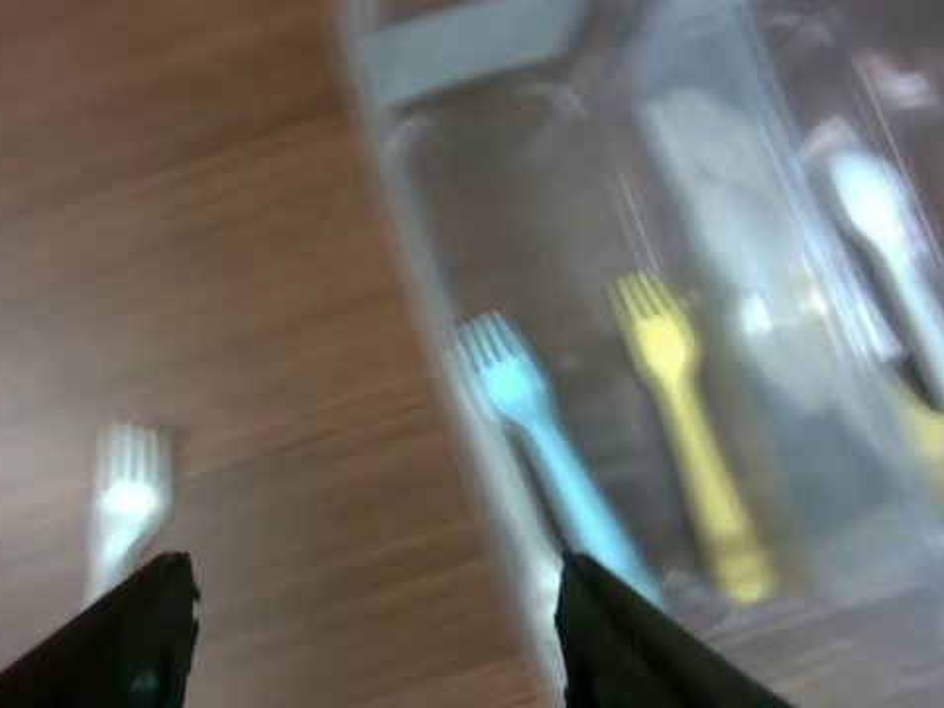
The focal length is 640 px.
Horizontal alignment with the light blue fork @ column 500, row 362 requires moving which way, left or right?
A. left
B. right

B.

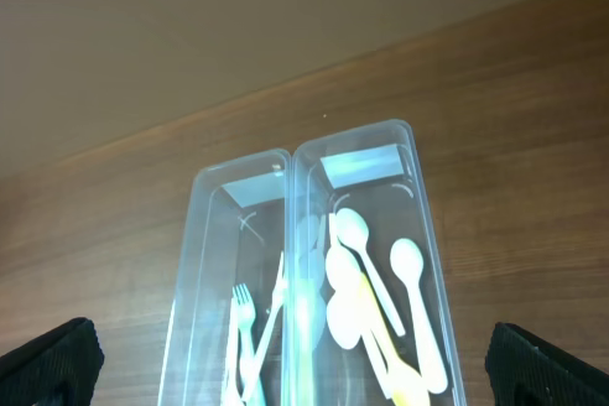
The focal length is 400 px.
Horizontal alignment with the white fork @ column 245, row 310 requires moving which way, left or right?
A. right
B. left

B.

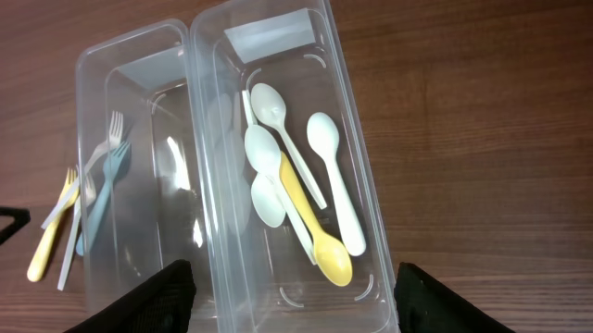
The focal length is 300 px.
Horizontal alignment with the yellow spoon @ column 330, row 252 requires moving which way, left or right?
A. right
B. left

A.

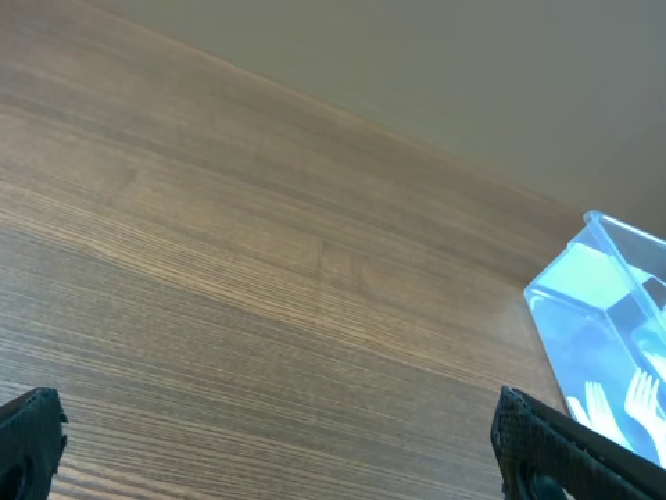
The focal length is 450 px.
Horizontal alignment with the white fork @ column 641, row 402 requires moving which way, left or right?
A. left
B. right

B.

